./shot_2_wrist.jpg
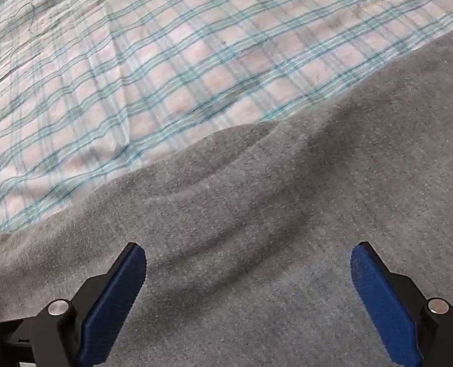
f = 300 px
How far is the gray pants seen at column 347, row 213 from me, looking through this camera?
15.1 cm
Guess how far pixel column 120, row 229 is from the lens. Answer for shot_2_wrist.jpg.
16.4 cm
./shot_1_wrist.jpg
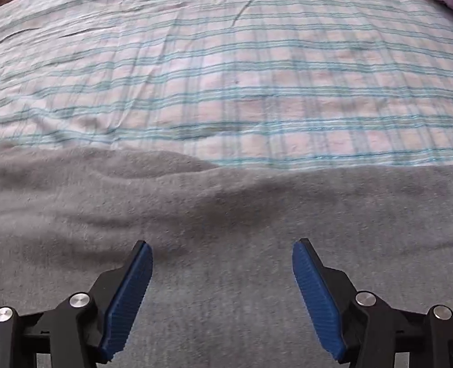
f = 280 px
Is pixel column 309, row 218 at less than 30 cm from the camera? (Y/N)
Y
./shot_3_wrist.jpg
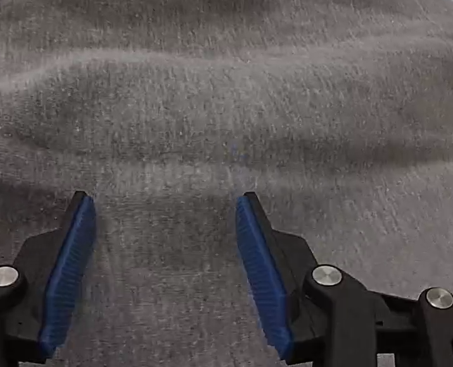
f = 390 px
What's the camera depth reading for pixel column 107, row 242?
12.1 cm
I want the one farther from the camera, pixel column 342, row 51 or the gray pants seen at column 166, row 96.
pixel column 342, row 51
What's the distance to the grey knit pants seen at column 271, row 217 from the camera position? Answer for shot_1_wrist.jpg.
15.6 cm
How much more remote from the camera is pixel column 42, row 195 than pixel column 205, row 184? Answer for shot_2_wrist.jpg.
4.0 cm
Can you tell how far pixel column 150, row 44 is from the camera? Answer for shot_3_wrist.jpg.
16.9 cm
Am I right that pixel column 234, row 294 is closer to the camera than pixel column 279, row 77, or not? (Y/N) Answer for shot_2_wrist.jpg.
Y
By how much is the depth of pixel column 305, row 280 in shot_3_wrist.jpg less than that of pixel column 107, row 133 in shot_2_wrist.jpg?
12.7 cm
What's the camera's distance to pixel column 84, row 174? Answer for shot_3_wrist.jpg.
12.3 cm
